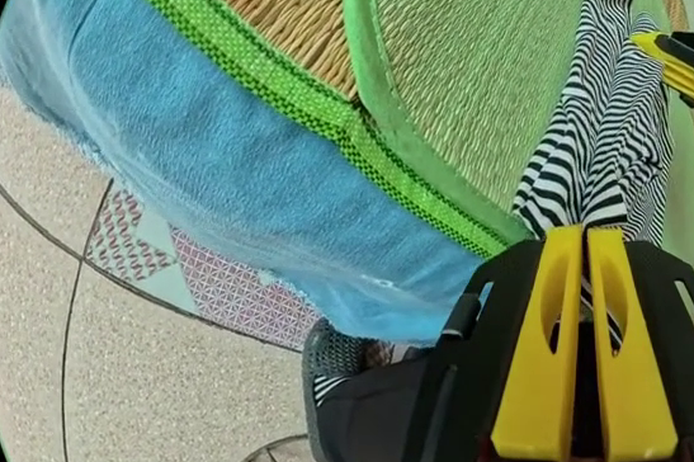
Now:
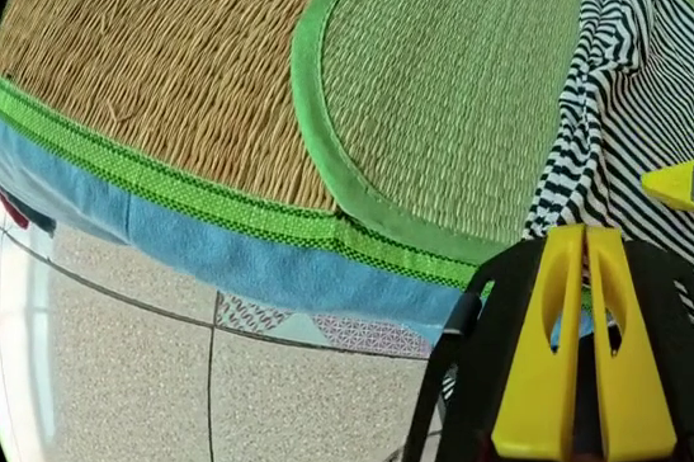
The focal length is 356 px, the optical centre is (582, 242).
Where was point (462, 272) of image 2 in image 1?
[454, 218]
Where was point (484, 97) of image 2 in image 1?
[500, 57]
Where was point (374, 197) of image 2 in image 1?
[396, 101]
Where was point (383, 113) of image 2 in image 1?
[423, 25]
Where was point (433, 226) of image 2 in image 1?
[439, 158]
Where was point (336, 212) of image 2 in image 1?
[353, 100]
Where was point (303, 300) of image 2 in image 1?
[250, 207]
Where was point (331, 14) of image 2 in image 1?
out of view
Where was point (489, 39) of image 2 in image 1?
[513, 9]
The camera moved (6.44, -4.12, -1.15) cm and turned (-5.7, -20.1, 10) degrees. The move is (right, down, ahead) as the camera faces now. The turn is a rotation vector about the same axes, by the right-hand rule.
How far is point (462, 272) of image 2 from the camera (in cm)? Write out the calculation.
Match in image 1: (454, 218)
Lens distortion: small
Without the rotation = (454, 218) rotated by (5.7, 20.1, -10) degrees = (578, 195)
Disparity in x = 578 - 462 = 116 px
Pixels from centre = 578 - 582 = -4 px
Depth = (focal length * move right - pixels from centre * move ahead) / disparity = (356 * 6.44 - (-4) * (-1.15)) / 116 = (2292.64 - 4.6) / 116 = 2288.04 / 116 = 19.7 cm
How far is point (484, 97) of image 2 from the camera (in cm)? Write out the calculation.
Match in image 1: (500, 57)
Lens distortion: too large to triangulate
Depth: about 22.0 cm
